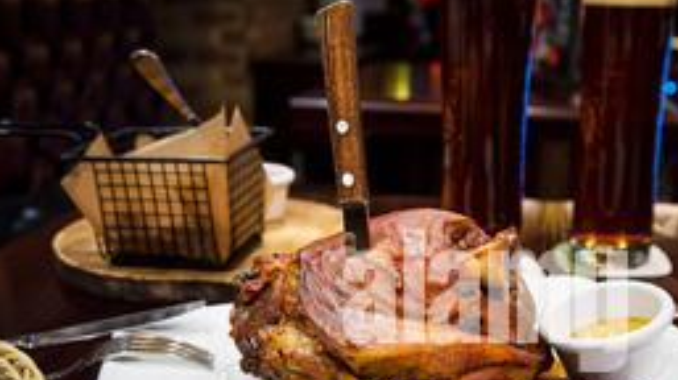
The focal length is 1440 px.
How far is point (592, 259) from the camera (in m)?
0.96
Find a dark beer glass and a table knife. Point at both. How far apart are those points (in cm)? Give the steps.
Dark beer glass: at (623, 93), depth: about 94.4 cm
Table knife: at (346, 117), depth: about 71.0 cm
Difference across the image: about 16.7 cm
Depth difference = 94.4 - 71.0 = 23.4 cm
Distance = sqrt(difference across the image^2 + depth difference^2) = sqrt(16.7^2 + 23.4^2) = 28.7 cm
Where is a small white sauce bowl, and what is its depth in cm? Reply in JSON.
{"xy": [610, 349], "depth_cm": 69.9}
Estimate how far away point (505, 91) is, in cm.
96.0
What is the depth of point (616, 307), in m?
0.76
